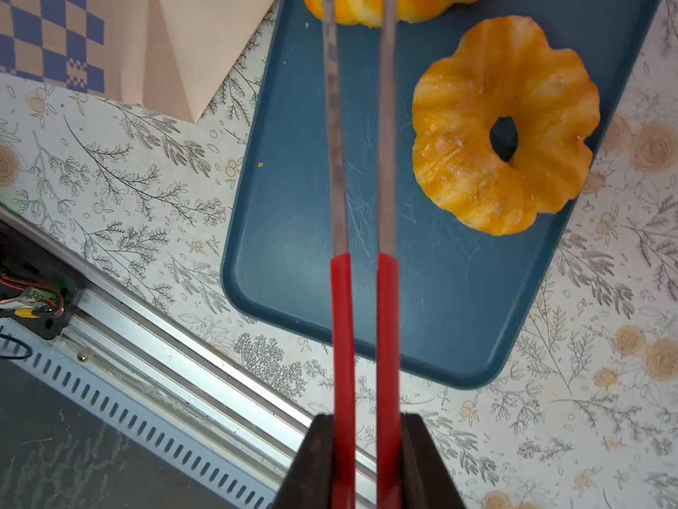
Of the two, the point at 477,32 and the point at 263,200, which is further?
the point at 263,200

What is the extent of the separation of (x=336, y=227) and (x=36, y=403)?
0.36 m

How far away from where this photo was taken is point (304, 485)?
0.07 metres

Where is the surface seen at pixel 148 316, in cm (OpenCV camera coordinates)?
(-18.8, 5.8, 33.8)

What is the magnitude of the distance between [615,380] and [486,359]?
0.412ft

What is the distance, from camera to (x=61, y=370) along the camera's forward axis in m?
0.35

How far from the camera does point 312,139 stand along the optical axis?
28.5 cm

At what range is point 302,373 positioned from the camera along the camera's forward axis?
33.1cm

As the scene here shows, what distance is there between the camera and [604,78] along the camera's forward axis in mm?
251

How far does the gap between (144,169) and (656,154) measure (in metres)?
0.45

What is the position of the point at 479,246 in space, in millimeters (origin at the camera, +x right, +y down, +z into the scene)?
(127, -7, 284)

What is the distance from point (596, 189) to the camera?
0.27m

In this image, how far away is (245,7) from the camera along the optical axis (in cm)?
27.0

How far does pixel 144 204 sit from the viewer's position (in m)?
0.32

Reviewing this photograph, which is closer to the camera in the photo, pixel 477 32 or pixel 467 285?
pixel 477 32

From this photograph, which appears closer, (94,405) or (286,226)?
(286,226)

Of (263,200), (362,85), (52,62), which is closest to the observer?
(52,62)

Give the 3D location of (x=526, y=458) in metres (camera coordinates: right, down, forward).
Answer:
(0.192, 0.193, 0.320)

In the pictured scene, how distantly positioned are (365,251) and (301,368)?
130 millimetres

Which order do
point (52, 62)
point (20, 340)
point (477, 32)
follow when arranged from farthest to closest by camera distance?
point (20, 340) → point (477, 32) → point (52, 62)

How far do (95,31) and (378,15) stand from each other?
177 millimetres

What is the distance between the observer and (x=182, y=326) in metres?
0.34

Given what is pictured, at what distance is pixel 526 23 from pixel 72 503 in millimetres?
610
